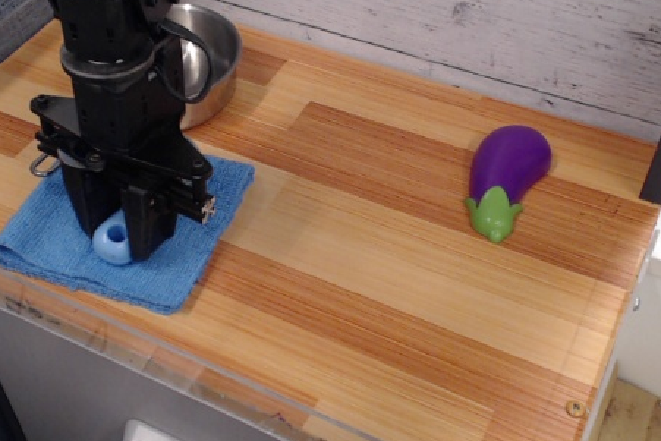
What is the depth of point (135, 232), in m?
0.426
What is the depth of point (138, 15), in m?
0.363
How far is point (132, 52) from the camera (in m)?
0.377
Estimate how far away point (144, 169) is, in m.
0.411
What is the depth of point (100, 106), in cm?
39.0
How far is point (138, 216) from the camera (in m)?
0.416
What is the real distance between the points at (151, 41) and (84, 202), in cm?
9.3
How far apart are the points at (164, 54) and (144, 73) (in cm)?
1.5
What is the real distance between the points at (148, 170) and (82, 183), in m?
0.041
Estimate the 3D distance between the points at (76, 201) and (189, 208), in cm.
6.8
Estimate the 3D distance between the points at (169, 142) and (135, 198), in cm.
3.0
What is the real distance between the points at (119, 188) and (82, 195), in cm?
2.9
